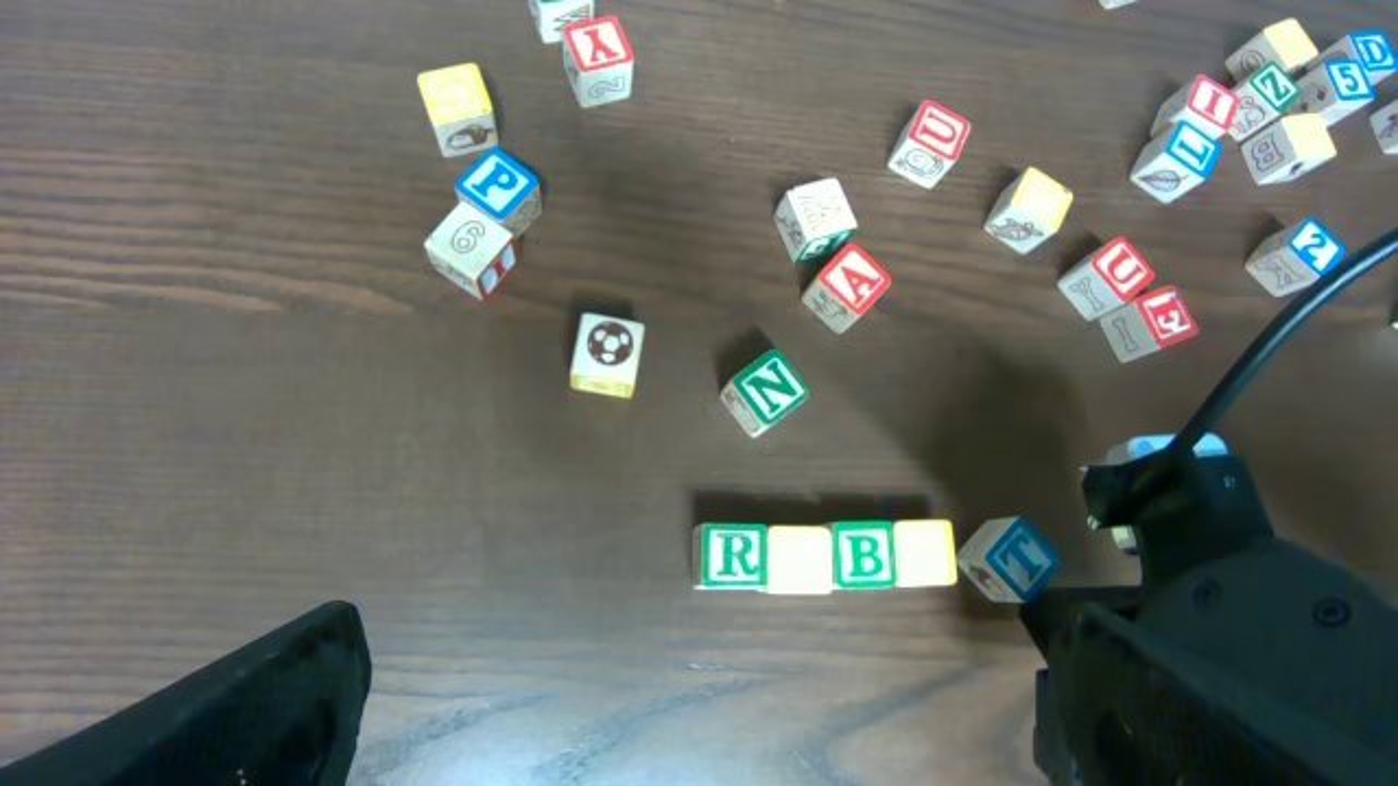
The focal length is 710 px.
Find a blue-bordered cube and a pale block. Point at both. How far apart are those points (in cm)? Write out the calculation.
Blue-bordered cube: pixel (496, 186), depth ~ 33.9 cm
Pale block: pixel (1008, 557), depth ~ 32.8 cm
Gap in the image plane ~ 29.8 cm
Depth gap = 33.9 - 32.8 = 1.1 cm
Total distance = sqrt(gap in the image plane**2 + depth gap**2) = sqrt(29.8**2 + 1.1**2) = 29.8 cm
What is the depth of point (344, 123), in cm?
36.7
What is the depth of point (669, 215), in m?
0.38
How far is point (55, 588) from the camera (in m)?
0.30
